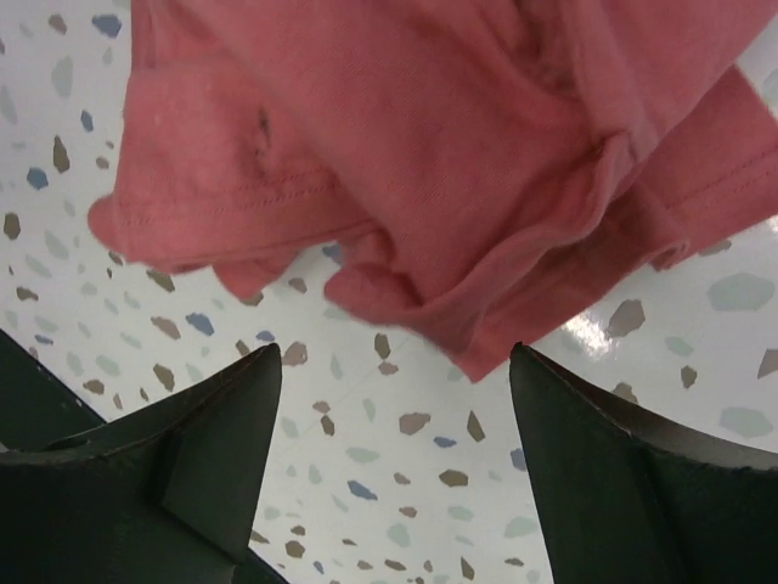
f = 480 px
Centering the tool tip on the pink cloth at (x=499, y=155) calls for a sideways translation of 1.0 in to the right.
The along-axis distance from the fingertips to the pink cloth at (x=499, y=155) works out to 0.7 in.
